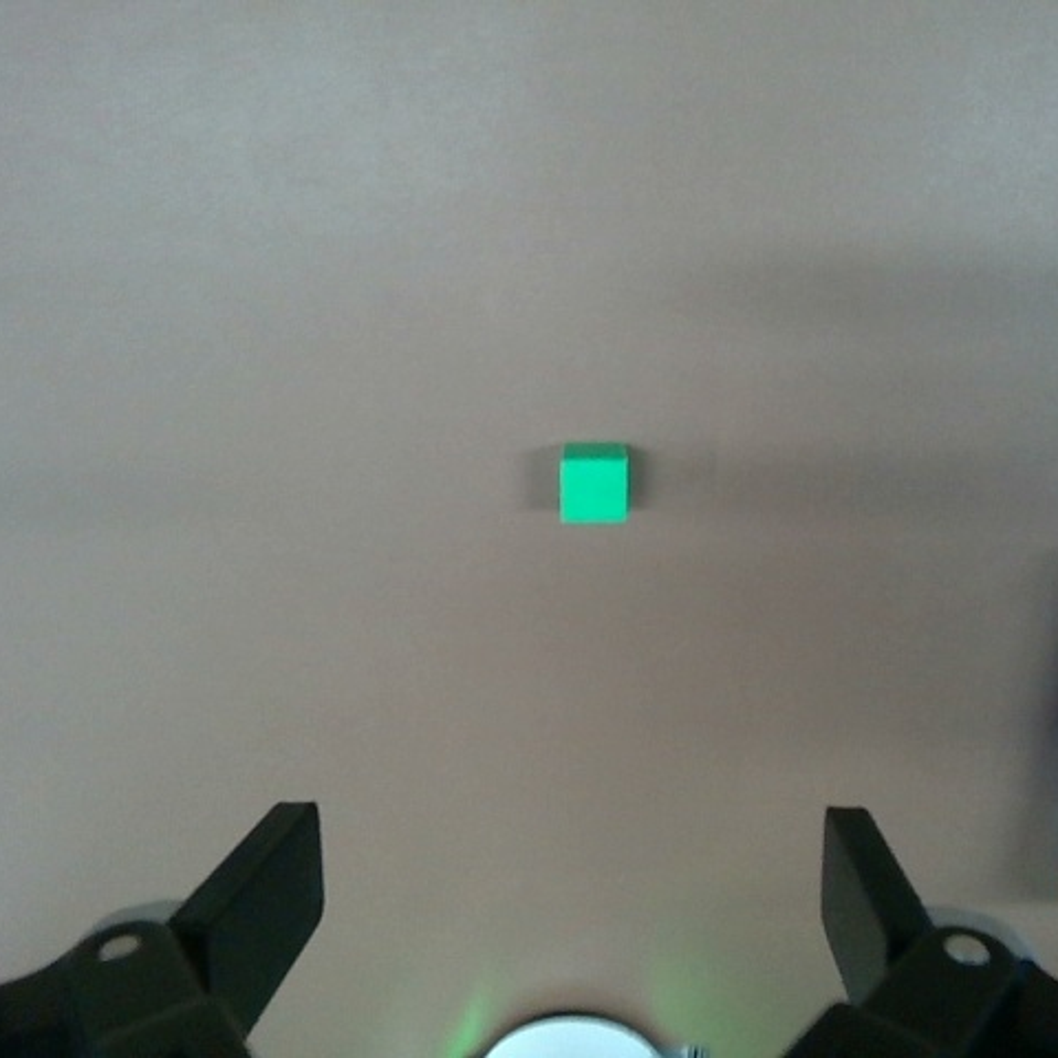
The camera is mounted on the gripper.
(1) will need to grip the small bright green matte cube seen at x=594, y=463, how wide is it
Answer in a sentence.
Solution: The breadth of the small bright green matte cube seen at x=594, y=463 is about 35 mm.
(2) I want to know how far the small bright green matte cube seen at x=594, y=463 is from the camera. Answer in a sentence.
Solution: From the lens, the small bright green matte cube seen at x=594, y=463 is about 445 mm away.
